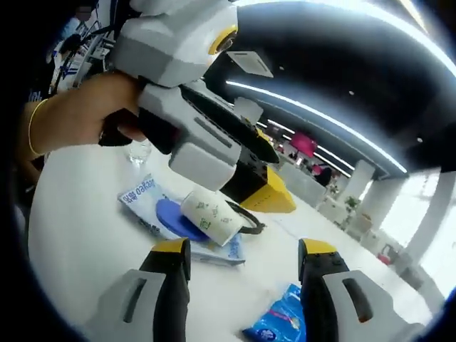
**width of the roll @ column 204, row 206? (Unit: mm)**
Close to 55 mm.

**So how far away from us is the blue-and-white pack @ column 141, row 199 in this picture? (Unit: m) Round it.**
The depth is 0.20 m.

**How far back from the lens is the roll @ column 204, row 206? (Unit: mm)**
About 204 mm from the camera.

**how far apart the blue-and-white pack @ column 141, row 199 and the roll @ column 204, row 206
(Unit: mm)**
Best guess: 109 mm.

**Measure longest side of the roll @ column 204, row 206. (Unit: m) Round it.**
Looks like 0.09 m.

